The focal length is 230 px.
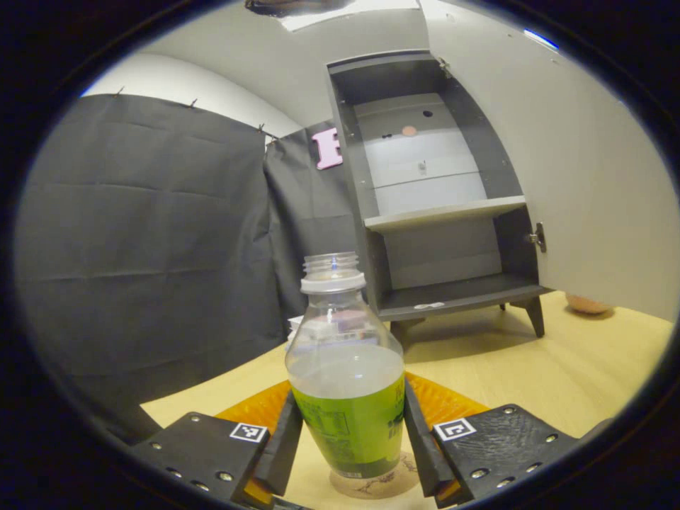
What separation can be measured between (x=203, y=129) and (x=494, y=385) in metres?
1.709

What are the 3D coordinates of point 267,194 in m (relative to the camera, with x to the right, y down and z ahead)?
(-0.455, -0.432, 1.325)

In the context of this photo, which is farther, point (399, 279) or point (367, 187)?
point (399, 279)

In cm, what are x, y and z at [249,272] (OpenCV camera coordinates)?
(-45.6, 9.8, 107.7)

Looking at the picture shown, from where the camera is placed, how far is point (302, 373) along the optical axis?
9.2cm

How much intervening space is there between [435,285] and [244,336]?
87.0 cm

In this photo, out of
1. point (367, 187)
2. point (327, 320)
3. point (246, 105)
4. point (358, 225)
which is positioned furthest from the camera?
point (246, 105)

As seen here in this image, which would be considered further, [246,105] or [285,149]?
[246,105]

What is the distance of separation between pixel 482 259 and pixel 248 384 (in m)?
0.796

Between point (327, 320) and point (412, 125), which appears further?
point (412, 125)

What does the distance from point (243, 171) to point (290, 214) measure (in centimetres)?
44.0

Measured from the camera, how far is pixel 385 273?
612mm

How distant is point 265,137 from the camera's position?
1.485 m

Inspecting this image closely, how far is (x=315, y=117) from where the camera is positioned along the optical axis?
268.5 centimetres

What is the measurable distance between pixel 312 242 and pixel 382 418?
111.8cm

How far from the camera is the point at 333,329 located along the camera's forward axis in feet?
0.325

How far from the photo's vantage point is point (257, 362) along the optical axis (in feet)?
1.913

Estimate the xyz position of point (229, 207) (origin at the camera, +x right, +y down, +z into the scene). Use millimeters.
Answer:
(-585, -285, 1074)

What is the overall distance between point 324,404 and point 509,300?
17.92 inches

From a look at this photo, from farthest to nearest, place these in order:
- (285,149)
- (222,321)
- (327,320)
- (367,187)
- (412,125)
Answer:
1. (285,149)
2. (222,321)
3. (412,125)
4. (367,187)
5. (327,320)

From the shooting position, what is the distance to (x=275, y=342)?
1.049 metres

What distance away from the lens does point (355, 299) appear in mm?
108

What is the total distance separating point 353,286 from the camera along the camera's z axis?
0.106 m
